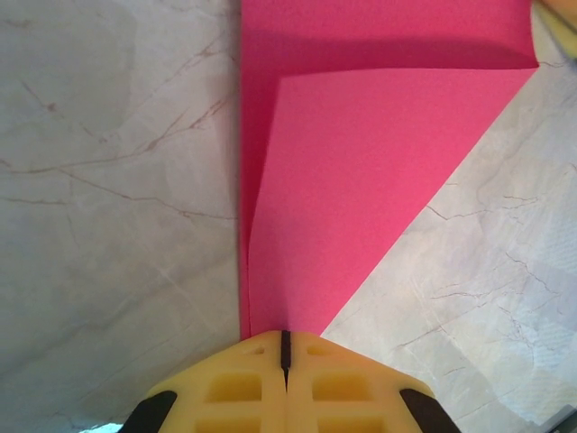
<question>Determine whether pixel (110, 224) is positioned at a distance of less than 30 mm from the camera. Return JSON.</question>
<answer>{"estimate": false}</answer>
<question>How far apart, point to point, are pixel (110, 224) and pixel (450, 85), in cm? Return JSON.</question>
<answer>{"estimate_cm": 8.8}</answer>
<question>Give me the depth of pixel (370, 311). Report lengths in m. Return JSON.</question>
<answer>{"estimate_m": 0.112}</answer>
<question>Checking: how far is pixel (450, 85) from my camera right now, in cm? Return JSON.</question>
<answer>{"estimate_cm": 9.2}</answer>
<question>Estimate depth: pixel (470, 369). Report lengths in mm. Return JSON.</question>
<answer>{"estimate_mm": 177}</answer>
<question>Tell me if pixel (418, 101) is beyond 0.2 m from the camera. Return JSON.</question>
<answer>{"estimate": false}</answer>
